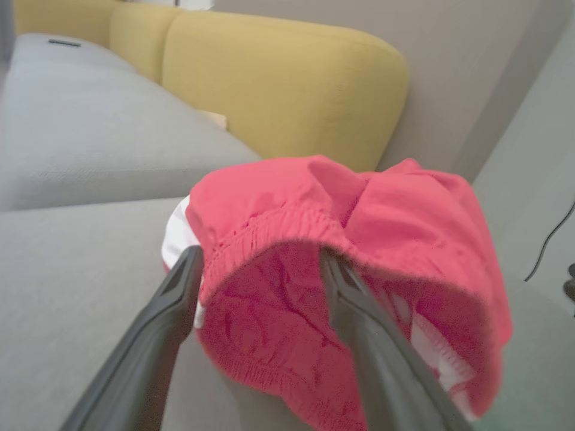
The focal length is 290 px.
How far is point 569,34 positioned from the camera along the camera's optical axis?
31.75 inches

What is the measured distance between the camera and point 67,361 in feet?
0.55

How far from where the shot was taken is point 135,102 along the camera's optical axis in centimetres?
79.8

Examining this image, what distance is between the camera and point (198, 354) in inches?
7.84

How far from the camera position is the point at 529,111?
2.921ft

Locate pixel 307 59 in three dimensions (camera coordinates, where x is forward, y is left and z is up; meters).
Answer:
(0.725, -0.047, 0.377)

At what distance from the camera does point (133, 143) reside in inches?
22.77

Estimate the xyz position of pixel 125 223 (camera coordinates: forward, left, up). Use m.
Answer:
(0.312, 0.182, -0.009)

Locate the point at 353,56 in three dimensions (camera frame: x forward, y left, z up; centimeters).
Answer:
(68.1, -14.5, 35.6)

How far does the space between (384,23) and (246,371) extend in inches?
40.86

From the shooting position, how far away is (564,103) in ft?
2.73

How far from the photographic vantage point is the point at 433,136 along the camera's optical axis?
0.83 m

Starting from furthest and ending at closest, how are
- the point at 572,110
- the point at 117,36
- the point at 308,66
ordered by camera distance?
the point at 117,36, the point at 572,110, the point at 308,66

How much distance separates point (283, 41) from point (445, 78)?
0.43m

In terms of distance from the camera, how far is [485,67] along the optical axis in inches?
28.67

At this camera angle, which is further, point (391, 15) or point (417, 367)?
point (391, 15)

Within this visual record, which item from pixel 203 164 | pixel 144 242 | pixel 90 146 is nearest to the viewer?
pixel 144 242

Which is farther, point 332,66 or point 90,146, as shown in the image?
point 332,66

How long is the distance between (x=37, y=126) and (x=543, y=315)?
935 millimetres

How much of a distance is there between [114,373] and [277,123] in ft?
2.63

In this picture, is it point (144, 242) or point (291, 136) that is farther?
point (291, 136)

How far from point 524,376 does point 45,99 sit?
1032 mm

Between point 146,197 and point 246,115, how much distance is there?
0.48 metres
